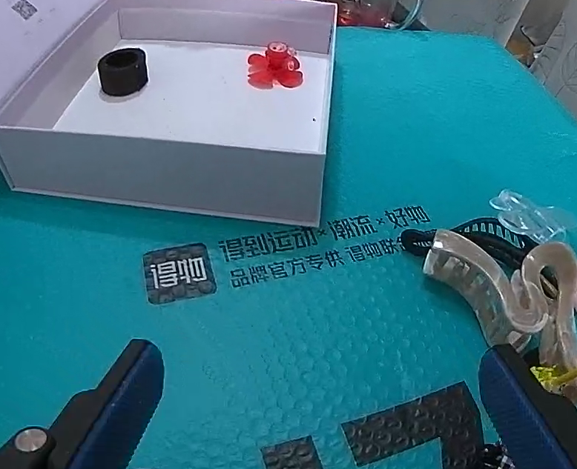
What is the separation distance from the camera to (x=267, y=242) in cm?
27.0

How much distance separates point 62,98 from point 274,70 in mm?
183

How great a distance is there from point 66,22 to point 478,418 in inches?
15.95

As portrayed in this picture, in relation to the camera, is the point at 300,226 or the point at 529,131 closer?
the point at 300,226

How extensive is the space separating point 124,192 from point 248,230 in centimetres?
8.3

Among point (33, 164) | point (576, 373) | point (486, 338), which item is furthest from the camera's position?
point (33, 164)

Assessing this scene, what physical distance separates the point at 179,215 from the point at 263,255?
0.061m

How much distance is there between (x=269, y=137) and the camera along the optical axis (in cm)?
32.8

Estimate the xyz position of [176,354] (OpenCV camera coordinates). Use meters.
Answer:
(-0.056, 0.060, 0.218)

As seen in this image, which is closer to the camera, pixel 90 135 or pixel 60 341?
pixel 60 341

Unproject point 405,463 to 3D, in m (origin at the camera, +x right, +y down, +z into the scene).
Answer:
(0.053, 0.107, 0.187)

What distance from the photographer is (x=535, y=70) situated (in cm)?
52.5

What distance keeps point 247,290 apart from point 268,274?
16 millimetres

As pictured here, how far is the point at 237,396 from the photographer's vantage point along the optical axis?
0.675 ft

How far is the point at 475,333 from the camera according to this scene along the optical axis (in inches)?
9.24

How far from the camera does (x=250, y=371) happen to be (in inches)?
8.48

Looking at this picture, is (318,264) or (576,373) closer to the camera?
(576,373)

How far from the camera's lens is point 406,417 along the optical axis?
202 millimetres

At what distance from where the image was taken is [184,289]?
0.244 meters

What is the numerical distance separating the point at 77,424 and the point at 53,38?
0.327 meters

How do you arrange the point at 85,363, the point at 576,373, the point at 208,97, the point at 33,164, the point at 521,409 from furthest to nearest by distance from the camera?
the point at 208,97 → the point at 33,164 → the point at 85,363 → the point at 576,373 → the point at 521,409

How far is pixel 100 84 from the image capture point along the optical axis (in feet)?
1.186

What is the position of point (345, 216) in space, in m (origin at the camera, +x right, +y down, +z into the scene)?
(0.036, -0.011, 0.287)
